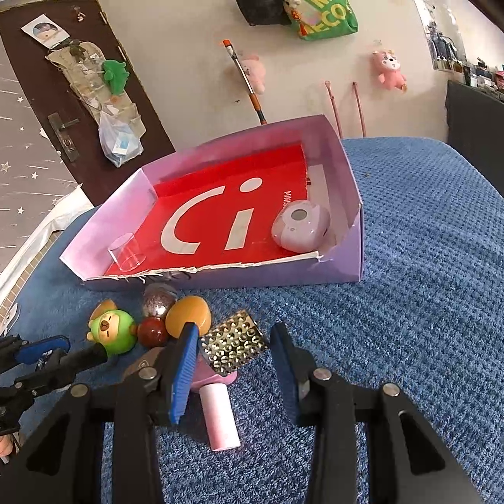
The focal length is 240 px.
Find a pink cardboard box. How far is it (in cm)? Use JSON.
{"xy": [339, 261], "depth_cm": 14.0}
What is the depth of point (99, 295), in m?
0.267
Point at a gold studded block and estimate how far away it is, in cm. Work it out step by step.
Pixel: (236, 342)
Edges: (219, 324), (245, 363)
Apparent size = sqrt((245 - 219)**2 + (363 - 324)**2) = 47 px
Physical size ~ 2.3 cm
Distance = focal length * physical size / apparent size = 240 * 2.3 / 47 = 11.7 cm
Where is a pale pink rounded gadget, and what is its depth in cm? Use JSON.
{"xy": [301, 226], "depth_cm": 18.0}
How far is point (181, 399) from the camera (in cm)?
7.4
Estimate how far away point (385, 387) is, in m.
0.064
